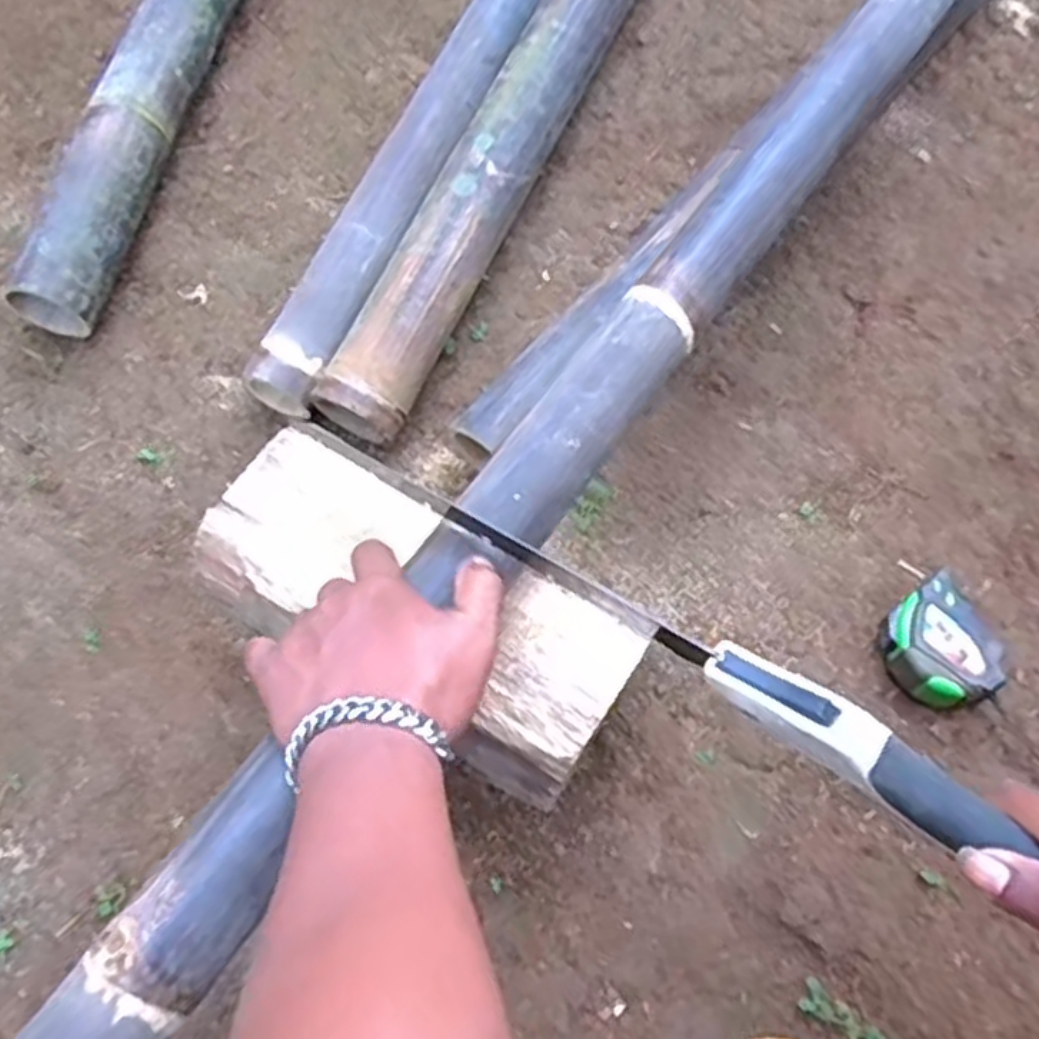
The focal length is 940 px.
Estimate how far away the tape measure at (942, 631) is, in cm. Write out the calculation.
Endpoints: (911, 591), (991, 698)
Real span: about 9.1 cm
Apparent span = sqrt((991 - 911)^2 + (698 - 591)^2) = 134 px
Depth = focal length * real span / apparent span = 940 * 9.1 / 134 = 63.8 cm
